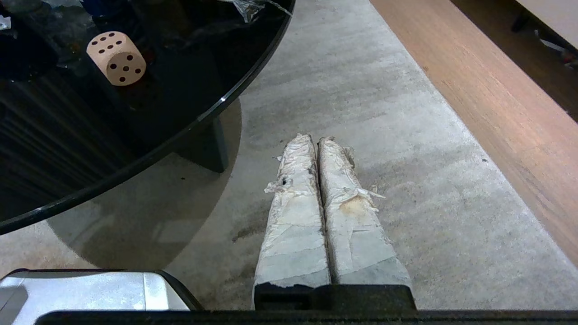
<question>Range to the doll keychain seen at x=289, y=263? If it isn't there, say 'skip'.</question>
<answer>skip</answer>
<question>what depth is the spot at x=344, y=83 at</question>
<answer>roughly 957 mm</answer>
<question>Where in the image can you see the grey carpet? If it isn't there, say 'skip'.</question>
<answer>x=361, y=112</answer>
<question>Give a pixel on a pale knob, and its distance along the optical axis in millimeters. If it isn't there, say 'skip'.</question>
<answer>skip</answer>
